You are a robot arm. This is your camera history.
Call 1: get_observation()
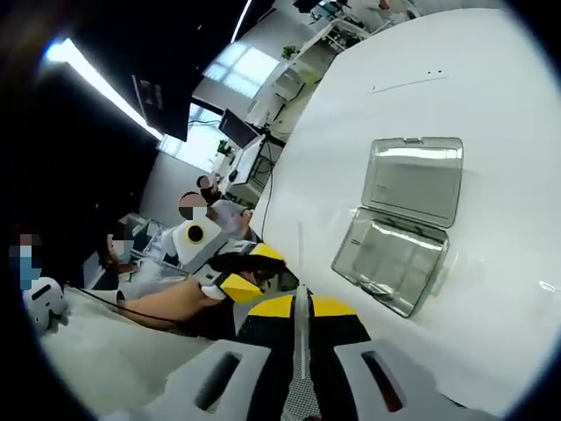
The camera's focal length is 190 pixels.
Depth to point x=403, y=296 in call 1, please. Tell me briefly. Roughly 8.6 in.
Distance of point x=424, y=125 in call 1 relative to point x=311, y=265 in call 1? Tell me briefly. Somewhere around 15.6 in.
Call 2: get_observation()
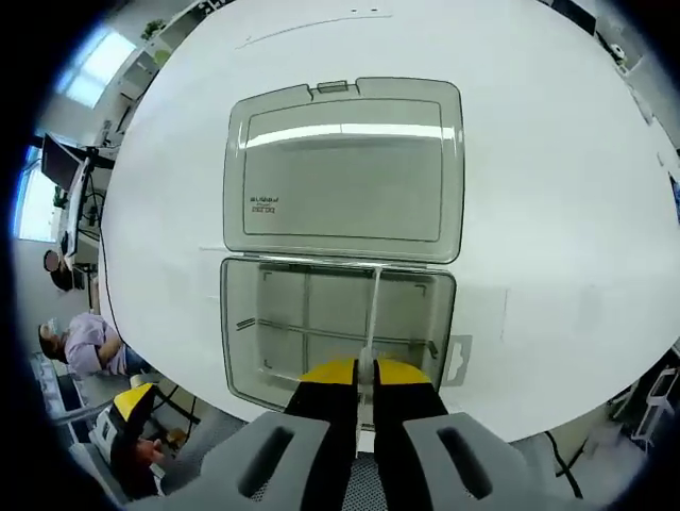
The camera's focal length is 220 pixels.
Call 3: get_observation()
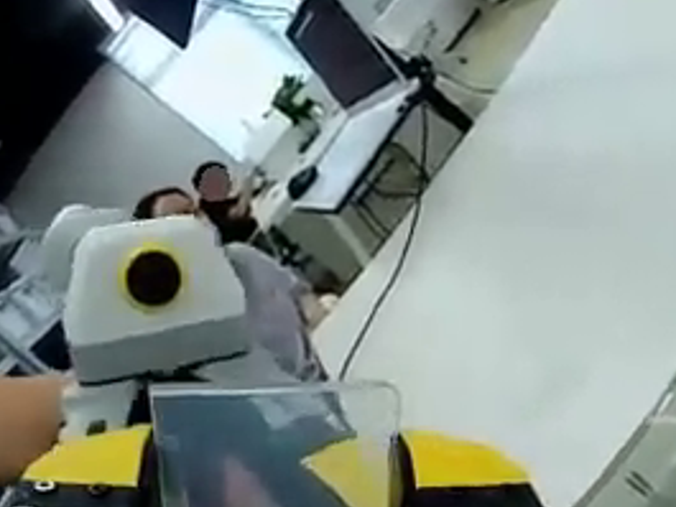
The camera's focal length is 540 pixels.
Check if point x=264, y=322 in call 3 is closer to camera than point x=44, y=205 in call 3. Yes
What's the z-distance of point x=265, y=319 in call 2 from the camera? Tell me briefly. Looks like 7.4 in.
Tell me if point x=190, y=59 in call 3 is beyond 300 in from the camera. No
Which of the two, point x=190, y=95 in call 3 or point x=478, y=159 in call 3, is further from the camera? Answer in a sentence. Point x=190, y=95 in call 3 sits farther back.
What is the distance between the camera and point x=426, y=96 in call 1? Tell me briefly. 10.9 in from the camera.
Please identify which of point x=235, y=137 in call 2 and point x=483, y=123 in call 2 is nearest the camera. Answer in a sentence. The nearer one is point x=235, y=137 in call 2.
